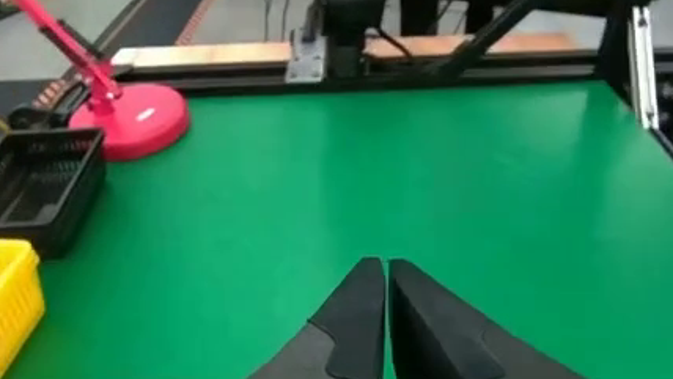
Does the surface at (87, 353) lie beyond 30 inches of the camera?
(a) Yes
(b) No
b
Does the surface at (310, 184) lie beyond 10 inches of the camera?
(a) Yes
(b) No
a
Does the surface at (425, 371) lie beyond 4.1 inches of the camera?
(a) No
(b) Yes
a
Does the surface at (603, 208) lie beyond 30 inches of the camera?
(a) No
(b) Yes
a
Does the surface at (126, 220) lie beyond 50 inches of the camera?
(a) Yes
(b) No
b
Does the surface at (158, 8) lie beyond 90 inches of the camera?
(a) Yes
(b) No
a
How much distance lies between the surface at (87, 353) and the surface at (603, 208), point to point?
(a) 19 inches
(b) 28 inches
a
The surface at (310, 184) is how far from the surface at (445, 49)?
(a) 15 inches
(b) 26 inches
a
